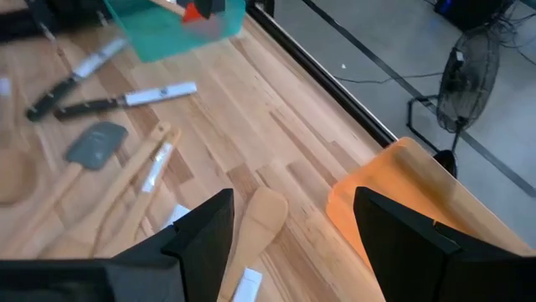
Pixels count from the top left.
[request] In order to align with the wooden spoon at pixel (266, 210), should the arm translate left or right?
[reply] left
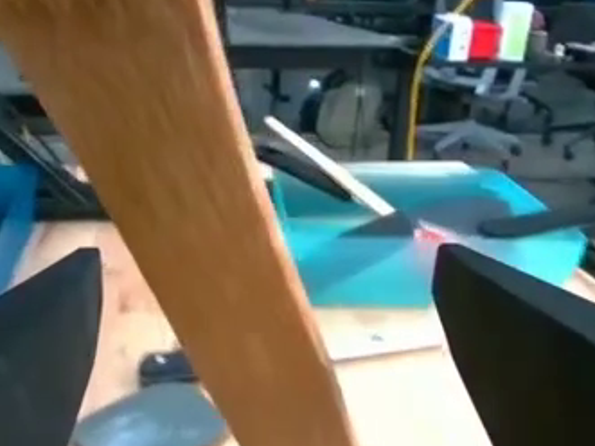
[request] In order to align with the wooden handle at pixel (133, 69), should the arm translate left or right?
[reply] left
